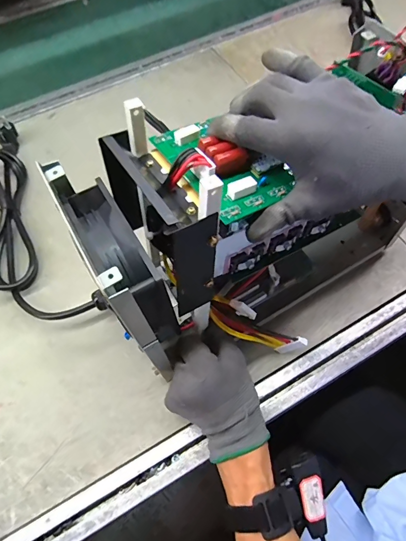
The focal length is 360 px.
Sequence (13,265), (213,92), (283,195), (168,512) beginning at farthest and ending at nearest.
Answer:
(168,512) > (213,92) > (13,265) > (283,195)

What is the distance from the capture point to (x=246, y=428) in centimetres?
34.9

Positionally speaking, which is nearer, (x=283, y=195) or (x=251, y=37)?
(x=283, y=195)

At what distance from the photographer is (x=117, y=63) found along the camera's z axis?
74.7 cm

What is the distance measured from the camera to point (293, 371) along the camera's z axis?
425mm

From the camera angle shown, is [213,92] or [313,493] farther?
[213,92]

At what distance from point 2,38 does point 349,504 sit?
3.479 ft

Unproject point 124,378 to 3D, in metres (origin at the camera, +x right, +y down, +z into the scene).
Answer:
(-0.094, 0.130, 0.436)

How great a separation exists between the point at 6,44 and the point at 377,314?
0.897 m

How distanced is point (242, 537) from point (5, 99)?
0.808 meters

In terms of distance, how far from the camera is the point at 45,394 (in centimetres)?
43.3

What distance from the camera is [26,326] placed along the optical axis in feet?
1.559

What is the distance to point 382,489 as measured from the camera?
0.438m

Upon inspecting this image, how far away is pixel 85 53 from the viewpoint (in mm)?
768

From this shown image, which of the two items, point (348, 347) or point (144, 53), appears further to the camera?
point (144, 53)

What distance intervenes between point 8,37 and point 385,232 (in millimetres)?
864

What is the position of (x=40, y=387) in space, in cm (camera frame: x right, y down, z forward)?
(-19.3, 14.0, 43.7)

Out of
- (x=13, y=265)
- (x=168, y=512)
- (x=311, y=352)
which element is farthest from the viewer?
(x=168, y=512)

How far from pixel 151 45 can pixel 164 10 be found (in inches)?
5.30

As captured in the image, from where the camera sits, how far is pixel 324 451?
504 mm

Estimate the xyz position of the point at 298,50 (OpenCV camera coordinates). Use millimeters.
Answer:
(193, -443, 731)

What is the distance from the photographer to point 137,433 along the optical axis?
410 millimetres

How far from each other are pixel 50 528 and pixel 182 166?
0.385 meters
